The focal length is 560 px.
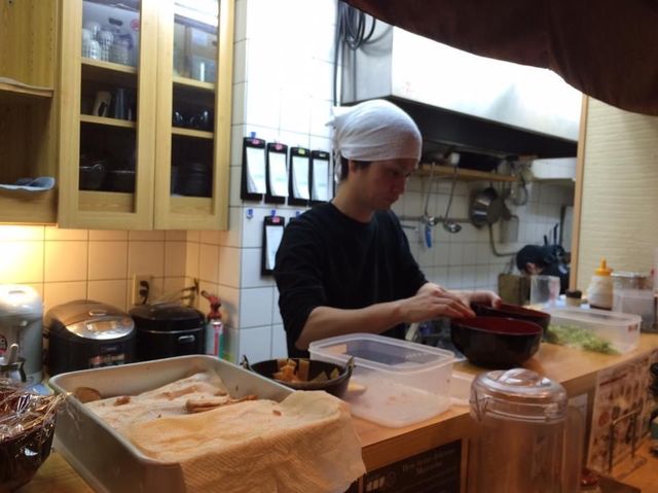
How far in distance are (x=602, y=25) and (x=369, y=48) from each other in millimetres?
1319

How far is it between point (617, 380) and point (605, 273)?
0.57 m

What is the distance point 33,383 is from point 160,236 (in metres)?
0.75

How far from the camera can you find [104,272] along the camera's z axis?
6.81 feet

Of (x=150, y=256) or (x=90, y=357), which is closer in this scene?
(x=90, y=357)

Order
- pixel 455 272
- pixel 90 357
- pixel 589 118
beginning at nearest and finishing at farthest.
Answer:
pixel 90 357
pixel 589 118
pixel 455 272

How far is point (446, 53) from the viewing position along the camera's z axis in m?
2.19

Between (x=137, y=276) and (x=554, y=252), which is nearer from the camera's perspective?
(x=137, y=276)

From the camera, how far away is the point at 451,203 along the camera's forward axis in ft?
10.2

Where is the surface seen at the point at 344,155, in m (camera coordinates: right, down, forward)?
(0.04, -0.24, 1.47)

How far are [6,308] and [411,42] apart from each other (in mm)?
1614

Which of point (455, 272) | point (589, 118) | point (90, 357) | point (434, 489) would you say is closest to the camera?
point (434, 489)

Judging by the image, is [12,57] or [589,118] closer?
[12,57]

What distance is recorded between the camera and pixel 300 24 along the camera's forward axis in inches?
87.1

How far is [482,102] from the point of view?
230 cm

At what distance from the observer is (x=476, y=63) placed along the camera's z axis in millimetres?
2281

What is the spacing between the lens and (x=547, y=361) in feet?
3.73

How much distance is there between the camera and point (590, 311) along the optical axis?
1.43 m

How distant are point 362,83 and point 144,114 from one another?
0.82 metres

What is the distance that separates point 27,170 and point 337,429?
1.66 m

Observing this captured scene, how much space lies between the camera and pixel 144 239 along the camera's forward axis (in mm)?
2174

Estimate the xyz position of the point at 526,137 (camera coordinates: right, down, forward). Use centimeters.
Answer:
(102, -56, 288)

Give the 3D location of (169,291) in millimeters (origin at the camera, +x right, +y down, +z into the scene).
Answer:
(-650, 184, 2275)
